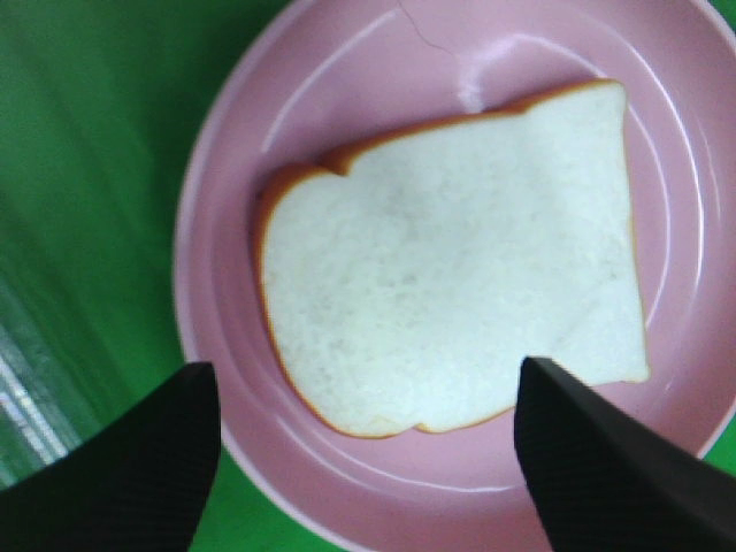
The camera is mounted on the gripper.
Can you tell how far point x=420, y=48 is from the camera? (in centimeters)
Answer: 17.7
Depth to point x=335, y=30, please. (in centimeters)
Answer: 16.3
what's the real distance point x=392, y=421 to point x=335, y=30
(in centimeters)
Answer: 12.3
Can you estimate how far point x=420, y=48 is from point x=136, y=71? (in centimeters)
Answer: 8.6
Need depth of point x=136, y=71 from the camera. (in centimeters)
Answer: 17.1
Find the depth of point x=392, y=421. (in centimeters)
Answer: 18.7
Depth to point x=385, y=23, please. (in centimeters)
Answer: 17.0
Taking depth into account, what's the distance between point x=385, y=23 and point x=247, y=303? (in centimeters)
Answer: 9.5
